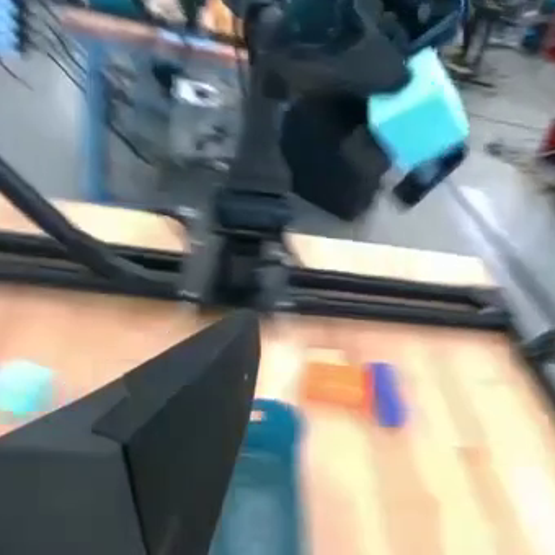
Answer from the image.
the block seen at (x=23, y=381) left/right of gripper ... Left.
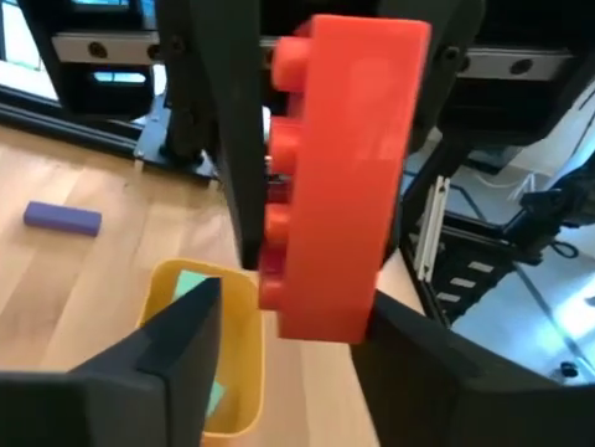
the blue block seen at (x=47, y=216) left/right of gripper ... Left.
